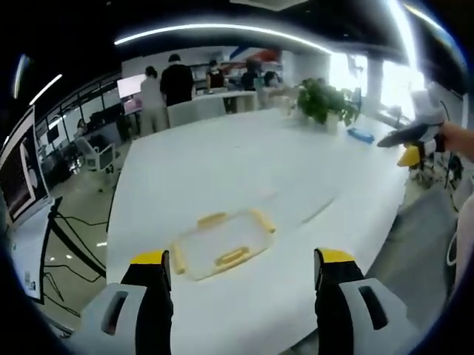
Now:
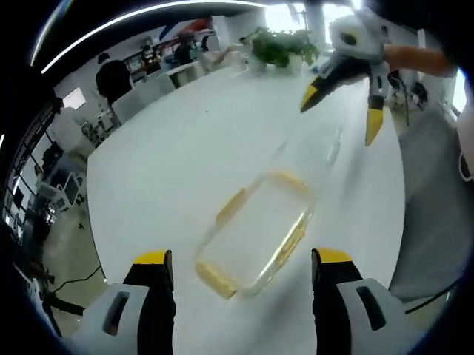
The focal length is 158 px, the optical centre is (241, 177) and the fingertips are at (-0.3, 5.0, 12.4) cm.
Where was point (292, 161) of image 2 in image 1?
[273, 207]
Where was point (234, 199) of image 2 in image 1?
[214, 215]
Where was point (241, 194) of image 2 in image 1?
[221, 215]
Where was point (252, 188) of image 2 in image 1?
[233, 216]
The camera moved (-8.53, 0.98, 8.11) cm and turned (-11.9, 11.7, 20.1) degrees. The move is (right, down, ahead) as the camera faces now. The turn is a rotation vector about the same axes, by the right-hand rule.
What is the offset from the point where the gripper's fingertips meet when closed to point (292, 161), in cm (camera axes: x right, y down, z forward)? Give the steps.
Match in image 1: (273, 207)
Lens distortion: small
Corrected for the turn = (273, 207) rotated by (11.9, -11.7, -20.1) degrees = (243, 167)
Disparity in x = 243 - 292 = -49 px
Pixels from centre = 243 - 241 = 2 px
Depth = (focal length × move right - pixels from centre × move ahead) / disparity = (158 × (-8.53) - 2 × 8.11) / (-49) = (-1347.74 - 16.22) / (-49) = -1363.96 / (-49) = 27.8 cm
Right of the camera ≈ 9.2 cm
Down from the camera ≈ -3.0 cm
From the fingertips = (right, down, depth) - fingertips = (9.2, -3.0, 27.8) - (-0.3, 5.0, 12.4) = (9.5, -8.0, 15.4) cm
Would closing now pinch that exact spot? no
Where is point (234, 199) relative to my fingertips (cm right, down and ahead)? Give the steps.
Match in image 1: (214, 215)
Lens distortion: small
Corrected for the turn = (214, 215) rotated by (11.9, -11.7, -20.1) degrees = (191, 196)
Disparity in x = 191 - 234 = -43 px
Pixels from centre = 191 - 241 = -50 px
Depth = (focal length × move right - pixels from centre × move ahead) / disparity = (158 × (-8.53) - (-50) × 8.11) / (-43) = (-1347.74 - (-405.5)) / (-43) = -942.24 / (-43) = 21.9 cm
Right of the camera = (x - centre x) × depth / focal length = (234 - 241) × 21.9 / 158 = -1.0 cm
Down from the camera = (y - centre y) × depth / focal length = (199 - 177) × 21.9 / 158 = 3.0 cm
From the fingertips = (right, down, depth) - fingertips = (-1.0, 3.0, 21.9) - (-0.3, 5.0, 12.4) = (-0.7, -2.0, 9.5) cm
Would closing now pinch that exact spot? no
